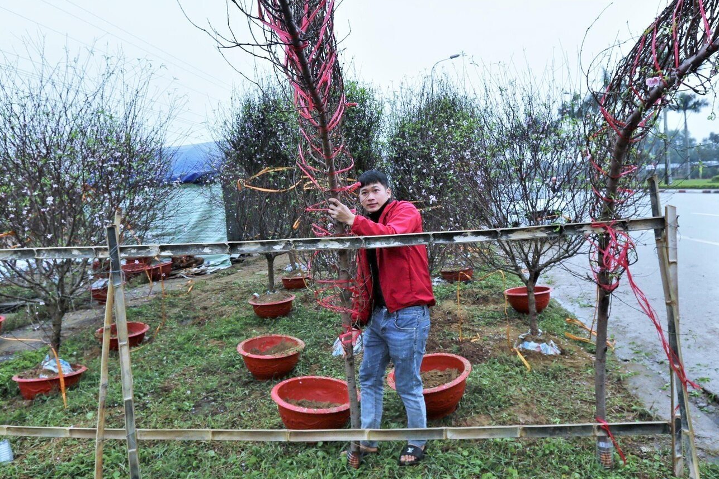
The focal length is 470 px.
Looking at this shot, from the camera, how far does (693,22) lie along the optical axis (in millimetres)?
2148

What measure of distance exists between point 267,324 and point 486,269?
2.94 metres

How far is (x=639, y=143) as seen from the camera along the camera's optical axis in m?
2.70

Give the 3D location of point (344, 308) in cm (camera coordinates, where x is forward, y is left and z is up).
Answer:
(280, 8, -40)

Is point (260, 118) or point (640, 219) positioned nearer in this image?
point (640, 219)

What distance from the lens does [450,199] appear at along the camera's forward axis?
21.2 ft

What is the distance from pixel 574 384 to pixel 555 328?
60.7 inches

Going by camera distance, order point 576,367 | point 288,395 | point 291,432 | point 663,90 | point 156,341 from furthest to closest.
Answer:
1. point 156,341
2. point 576,367
3. point 288,395
4. point 291,432
5. point 663,90

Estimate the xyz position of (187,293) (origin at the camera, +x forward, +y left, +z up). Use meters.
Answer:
(8.66, 3.08, -0.93)

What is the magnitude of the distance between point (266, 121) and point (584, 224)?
631cm

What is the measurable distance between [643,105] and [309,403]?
3.02 metres

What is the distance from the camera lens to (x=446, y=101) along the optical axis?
743 centimetres

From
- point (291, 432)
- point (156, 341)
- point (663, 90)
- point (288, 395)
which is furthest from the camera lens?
point (156, 341)

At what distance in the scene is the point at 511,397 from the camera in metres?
3.81

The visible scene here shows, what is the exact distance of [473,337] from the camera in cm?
536

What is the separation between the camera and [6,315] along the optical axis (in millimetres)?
7607

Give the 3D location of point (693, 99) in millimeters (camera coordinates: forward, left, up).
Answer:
(2796, -2084, 875)

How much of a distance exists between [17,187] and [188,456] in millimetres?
3760

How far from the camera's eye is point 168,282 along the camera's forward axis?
10056 millimetres

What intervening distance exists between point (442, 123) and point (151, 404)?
18.0 feet

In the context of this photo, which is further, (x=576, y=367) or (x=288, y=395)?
(x=576, y=367)

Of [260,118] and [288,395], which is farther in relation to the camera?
[260,118]

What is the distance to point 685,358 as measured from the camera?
4.50 metres
